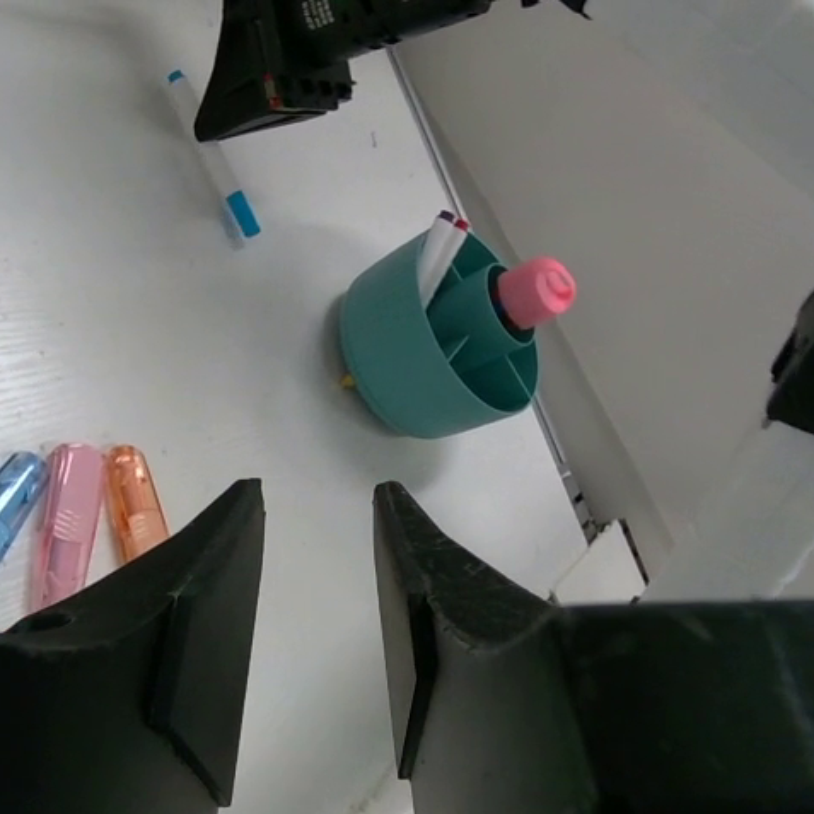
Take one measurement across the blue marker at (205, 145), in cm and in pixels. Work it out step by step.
Actual span: about 13.0 cm
Opposite edges: (170, 74), (251, 236)
Span in pixels = sqrt((251 - 170)^2 + (236 - 74)^2) = 181 px
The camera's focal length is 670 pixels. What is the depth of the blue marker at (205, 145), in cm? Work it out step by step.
Depth = focal length * actual span / span in pixels = 670 * 13.0 / 181 = 48.1 cm
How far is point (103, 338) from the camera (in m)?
0.371
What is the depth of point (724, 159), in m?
0.636
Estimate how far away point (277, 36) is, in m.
0.369
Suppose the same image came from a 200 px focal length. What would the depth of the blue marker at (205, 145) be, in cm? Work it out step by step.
Depth = focal length * actual span / span in pixels = 200 * 13.0 / 181 = 14.4 cm
